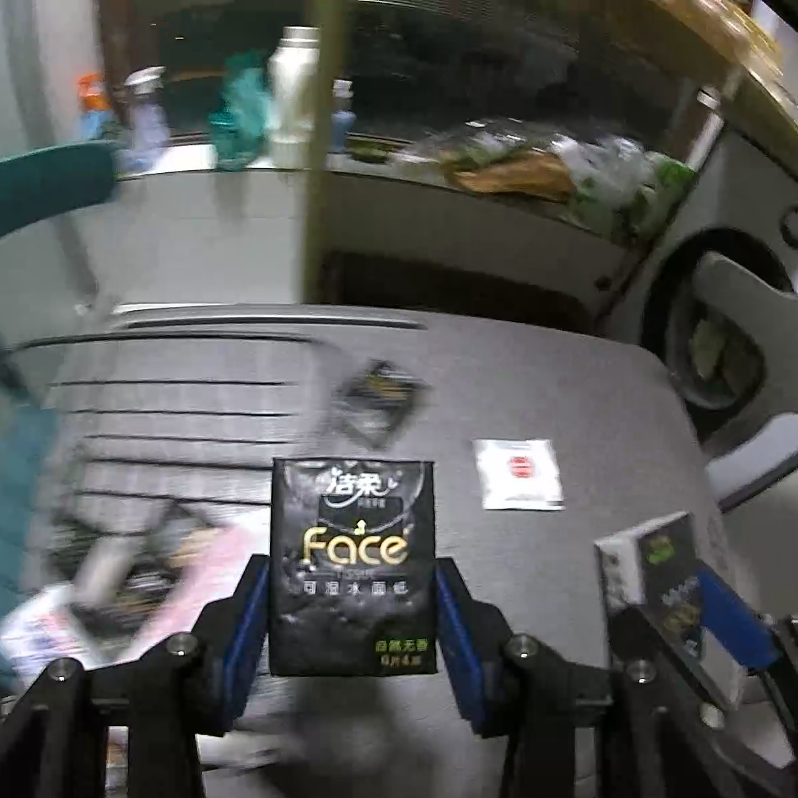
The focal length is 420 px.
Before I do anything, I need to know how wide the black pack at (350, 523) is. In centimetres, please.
About 4.9 centimetres.
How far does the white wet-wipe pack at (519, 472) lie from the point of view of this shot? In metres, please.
Somewhere near 0.286 metres.
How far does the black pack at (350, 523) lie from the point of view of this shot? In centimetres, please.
12.2 centimetres.
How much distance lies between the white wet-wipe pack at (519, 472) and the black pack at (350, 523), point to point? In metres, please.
About 0.205 metres.
